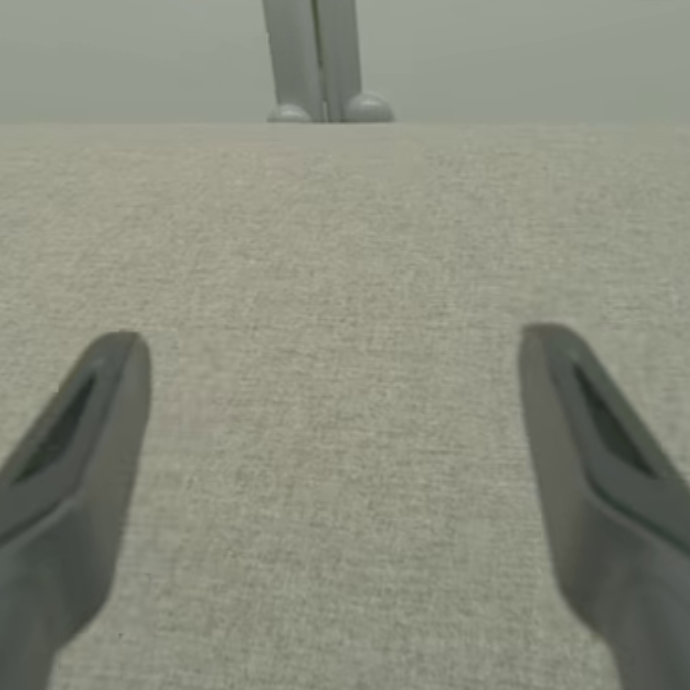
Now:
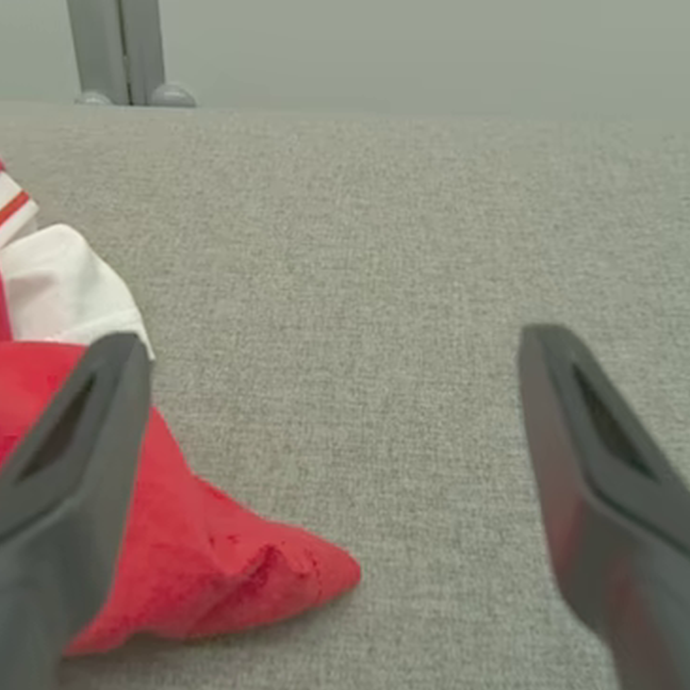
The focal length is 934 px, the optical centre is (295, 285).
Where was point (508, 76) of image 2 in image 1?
out of view
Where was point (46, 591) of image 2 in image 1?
on the gripper
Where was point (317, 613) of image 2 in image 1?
out of view
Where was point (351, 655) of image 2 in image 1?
out of view
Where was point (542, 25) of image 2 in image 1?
out of view
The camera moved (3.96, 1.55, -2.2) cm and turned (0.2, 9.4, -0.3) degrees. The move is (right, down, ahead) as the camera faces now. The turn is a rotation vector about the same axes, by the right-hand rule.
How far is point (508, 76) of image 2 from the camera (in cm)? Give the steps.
Match in image 1: out of view, so can't triangulate
Depth by eye ≈ 76.0 cm
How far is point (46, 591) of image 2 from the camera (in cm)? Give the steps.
Match in image 1: it moves with the camera, so can't triangulate
Depth by eye ≈ 7.9 cm
